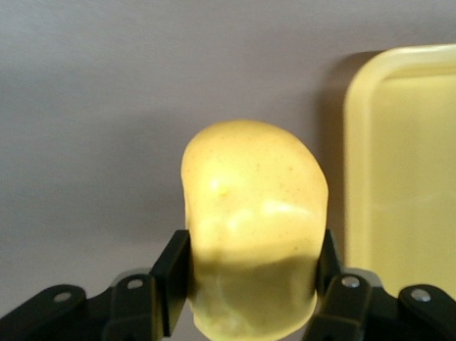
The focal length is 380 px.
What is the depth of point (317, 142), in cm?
25.0
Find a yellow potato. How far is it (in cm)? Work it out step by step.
Location: (250, 226)
Opposite edges: (187, 236), (325, 229)
Size in pixels = √((325 - 187)² + (236 - 229)²) = 138 px
True size ≈ 5.0 cm
Depth = focal length · true size / size in pixels = 380 · 5.0 / 138 = 13.8 cm
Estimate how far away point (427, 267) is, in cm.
28.1
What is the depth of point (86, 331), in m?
0.104
